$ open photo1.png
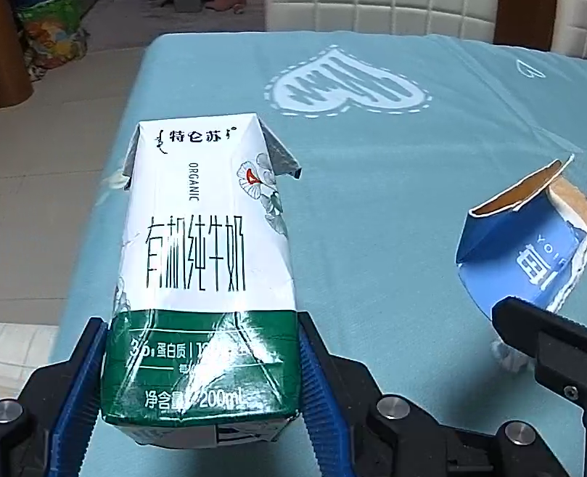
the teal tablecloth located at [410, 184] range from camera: 0.32 metres.
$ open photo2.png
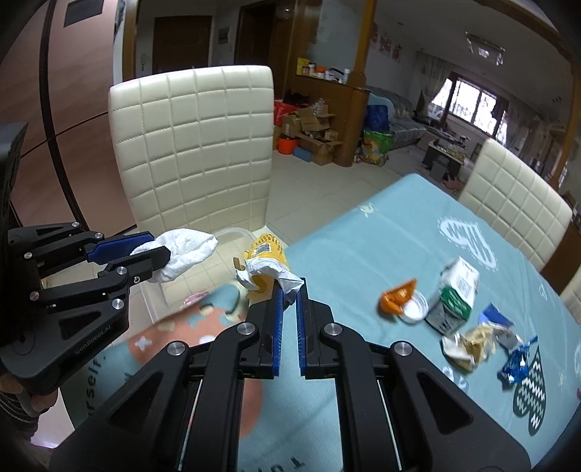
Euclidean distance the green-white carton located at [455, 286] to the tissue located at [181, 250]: 0.29 metres.
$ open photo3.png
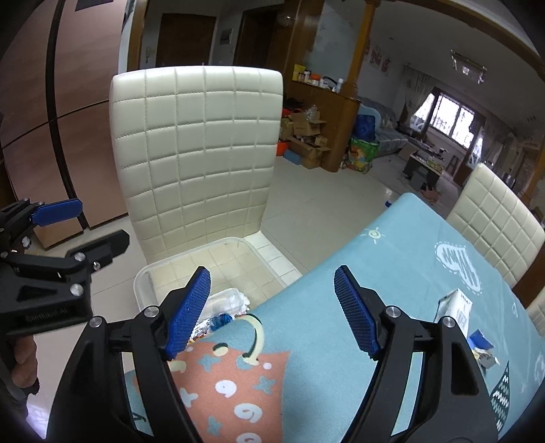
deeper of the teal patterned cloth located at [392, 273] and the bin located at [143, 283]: The bin.
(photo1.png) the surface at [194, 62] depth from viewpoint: 0.46 metres.
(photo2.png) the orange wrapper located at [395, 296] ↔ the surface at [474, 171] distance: 0.55 metres.
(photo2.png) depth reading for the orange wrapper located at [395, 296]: 0.22 metres.
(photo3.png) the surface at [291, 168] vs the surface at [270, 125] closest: The surface at [270, 125].
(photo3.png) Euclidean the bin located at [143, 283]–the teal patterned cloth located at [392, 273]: 0.44 metres.
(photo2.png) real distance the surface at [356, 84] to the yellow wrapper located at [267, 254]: 2.29 metres.
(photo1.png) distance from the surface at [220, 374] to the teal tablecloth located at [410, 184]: 0.26 metres.
